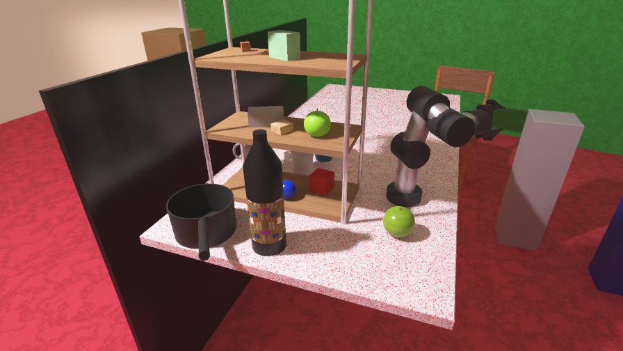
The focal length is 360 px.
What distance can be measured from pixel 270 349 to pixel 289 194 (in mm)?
947

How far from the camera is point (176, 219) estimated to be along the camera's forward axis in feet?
2.875

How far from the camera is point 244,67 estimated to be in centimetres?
88.0

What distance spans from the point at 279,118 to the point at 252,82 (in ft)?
2.343

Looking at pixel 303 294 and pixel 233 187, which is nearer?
pixel 233 187

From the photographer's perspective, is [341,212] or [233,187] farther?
[233,187]

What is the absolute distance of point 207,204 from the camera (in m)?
1.039

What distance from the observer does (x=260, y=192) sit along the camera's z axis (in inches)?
31.30

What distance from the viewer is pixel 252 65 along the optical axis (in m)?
0.869

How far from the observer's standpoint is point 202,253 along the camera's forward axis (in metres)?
0.716

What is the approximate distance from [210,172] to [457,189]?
2.549ft

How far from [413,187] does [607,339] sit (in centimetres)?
142.2

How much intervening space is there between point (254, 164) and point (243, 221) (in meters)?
0.292

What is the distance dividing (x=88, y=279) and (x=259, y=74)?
4.926ft

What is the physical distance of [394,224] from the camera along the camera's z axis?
2.966 feet

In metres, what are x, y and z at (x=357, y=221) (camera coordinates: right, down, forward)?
(0.128, 0.128, 1.008)

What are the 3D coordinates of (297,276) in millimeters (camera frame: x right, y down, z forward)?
(-31, 232, 824)

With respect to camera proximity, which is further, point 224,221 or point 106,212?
point 106,212

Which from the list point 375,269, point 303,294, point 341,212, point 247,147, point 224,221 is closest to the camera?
point 375,269

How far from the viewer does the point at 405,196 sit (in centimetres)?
105.1

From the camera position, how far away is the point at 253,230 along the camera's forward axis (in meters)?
0.860

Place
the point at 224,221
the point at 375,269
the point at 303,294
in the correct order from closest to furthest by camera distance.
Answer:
the point at 375,269 < the point at 224,221 < the point at 303,294

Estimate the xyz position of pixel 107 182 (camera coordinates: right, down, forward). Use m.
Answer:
(-0.574, 0.019, 1.009)
